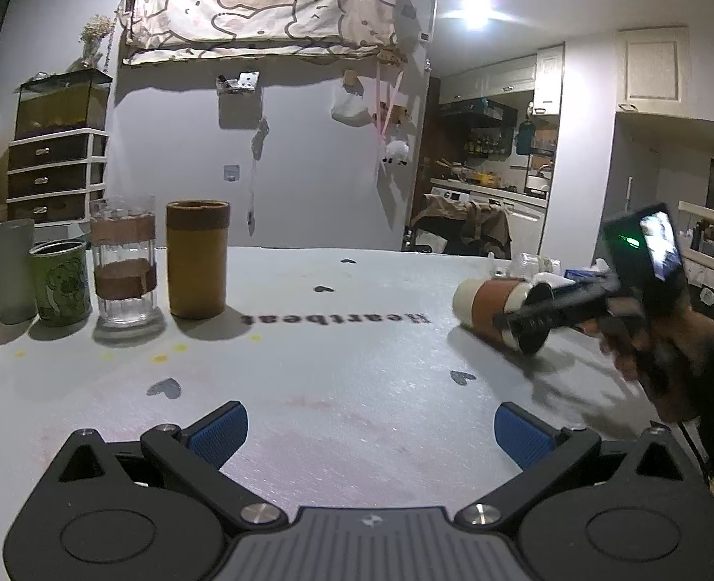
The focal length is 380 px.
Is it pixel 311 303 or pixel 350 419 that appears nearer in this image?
pixel 350 419

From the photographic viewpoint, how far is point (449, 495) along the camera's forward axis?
0.185 meters

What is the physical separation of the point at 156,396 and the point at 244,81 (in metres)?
1.133

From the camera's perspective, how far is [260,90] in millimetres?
1104

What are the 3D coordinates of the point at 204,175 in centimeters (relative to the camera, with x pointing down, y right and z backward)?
(-39.4, -51.2, -115.2)

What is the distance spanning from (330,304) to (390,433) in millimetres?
241

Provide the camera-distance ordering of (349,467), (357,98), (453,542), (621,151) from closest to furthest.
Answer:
(453,542) < (349,467) < (357,98) < (621,151)

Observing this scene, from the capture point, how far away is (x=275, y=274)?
551mm

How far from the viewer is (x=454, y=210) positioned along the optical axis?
138.7 centimetres

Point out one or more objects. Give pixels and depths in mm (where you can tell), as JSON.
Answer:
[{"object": "green can", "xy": [62, 282], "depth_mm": 305}, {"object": "grey cup", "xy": [9, 270]}, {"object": "tall brown cylinder", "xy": [197, 260], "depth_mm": 359}]

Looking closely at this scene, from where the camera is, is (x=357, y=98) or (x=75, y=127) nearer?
(x=75, y=127)

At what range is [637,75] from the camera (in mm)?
1189

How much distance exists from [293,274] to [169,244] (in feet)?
0.760

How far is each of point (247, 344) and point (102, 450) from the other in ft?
0.884

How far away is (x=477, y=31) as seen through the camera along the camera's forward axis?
1927 millimetres

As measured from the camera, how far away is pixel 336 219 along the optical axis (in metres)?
1.323

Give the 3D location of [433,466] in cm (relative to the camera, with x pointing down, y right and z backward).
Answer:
(10.7, 4.7, -20.8)

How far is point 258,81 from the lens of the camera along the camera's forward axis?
3.563 ft
